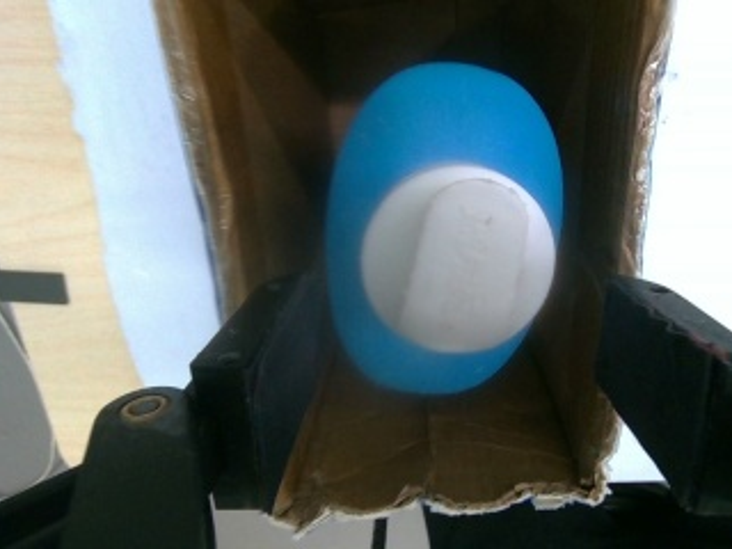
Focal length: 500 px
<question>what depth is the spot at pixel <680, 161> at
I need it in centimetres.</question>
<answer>Roughly 26.1 centimetres</answer>
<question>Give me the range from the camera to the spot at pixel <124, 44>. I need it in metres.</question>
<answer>Roughly 0.263 metres</answer>
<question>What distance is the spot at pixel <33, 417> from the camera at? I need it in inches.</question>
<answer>Roughly 51.8 inches</answer>
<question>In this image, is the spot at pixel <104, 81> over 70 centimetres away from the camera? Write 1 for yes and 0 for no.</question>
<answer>0</answer>
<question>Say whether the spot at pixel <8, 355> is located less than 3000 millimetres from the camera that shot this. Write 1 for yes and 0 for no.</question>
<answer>1</answer>
